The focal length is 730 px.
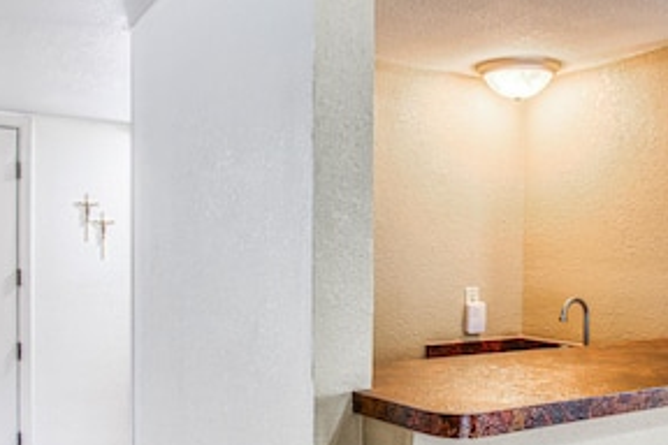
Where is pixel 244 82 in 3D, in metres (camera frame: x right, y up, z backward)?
(-0.20, 0.31, -1.66)

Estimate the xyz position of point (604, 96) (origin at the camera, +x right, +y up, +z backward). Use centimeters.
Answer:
(102, 47, -270)

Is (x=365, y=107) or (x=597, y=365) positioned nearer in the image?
(x=365, y=107)

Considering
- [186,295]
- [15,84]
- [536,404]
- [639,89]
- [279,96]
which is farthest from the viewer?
[15,84]

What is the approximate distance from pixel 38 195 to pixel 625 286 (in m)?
3.11

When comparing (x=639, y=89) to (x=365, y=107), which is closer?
(x=365, y=107)

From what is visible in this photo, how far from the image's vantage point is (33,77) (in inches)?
127

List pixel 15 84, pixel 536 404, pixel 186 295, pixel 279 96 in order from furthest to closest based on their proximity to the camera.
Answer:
pixel 15 84, pixel 186 295, pixel 279 96, pixel 536 404

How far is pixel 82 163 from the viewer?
13.9ft

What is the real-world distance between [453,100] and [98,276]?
243 cm

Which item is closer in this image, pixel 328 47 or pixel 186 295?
pixel 328 47

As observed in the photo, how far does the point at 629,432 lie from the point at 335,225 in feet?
2.60

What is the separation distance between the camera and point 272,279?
4.95 ft

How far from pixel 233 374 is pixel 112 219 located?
2833 mm

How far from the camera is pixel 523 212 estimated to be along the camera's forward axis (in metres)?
3.01

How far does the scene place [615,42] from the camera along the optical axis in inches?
95.9

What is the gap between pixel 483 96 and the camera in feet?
9.68

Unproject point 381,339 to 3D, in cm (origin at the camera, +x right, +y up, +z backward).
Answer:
(18, -44, -269)

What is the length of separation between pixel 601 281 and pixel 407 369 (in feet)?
4.17

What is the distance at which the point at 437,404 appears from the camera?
1.23m

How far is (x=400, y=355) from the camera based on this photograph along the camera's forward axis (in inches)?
107

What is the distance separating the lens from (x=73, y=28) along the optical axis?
8.33 ft

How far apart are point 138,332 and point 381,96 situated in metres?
1.20
